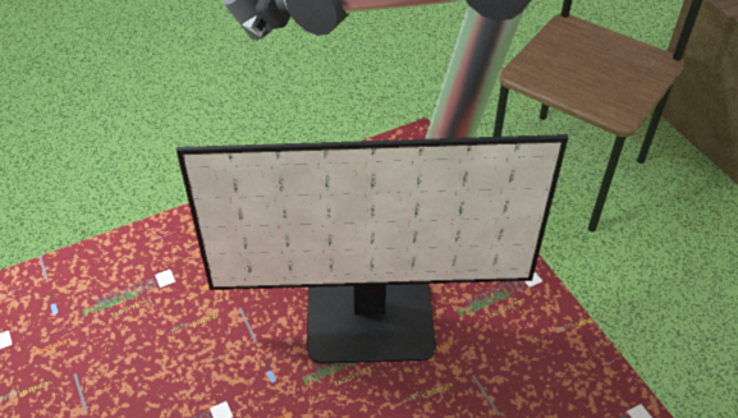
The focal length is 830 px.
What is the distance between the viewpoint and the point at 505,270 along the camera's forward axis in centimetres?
137.0

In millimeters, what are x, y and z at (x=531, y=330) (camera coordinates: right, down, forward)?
(280, 210, 1463)

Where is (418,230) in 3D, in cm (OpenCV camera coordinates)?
(7.6, 3.3, 128.2)

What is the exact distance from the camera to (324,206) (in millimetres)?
1229

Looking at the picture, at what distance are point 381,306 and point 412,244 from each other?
0.616 feet

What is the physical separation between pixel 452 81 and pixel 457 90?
16mm

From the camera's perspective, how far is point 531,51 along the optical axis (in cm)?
263.3

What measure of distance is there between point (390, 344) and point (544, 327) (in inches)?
10.62

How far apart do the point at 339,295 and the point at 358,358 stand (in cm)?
13.2

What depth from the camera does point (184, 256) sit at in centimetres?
156.2

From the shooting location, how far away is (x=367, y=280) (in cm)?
137.5

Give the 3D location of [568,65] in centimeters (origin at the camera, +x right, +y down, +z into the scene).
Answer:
(61.4, -44.2, 258.8)

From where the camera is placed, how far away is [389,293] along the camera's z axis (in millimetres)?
1499

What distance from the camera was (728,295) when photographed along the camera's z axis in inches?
102.06

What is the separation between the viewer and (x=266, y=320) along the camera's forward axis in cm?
147.1

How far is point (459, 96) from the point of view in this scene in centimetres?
131.9

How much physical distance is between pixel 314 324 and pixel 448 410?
273 millimetres
